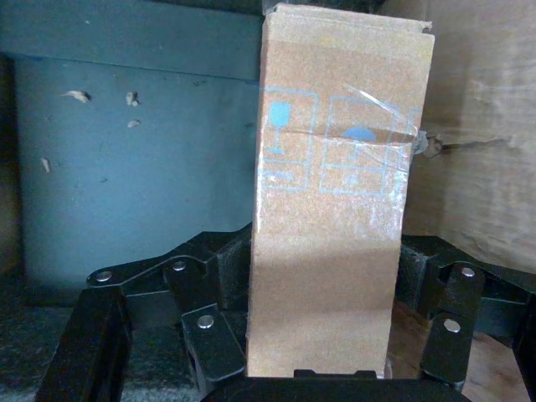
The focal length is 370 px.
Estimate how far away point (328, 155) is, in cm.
12.0
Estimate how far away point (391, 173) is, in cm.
12.3
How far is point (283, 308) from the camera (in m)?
0.13
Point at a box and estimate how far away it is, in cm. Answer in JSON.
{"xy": [346, 60], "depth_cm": 11.5}
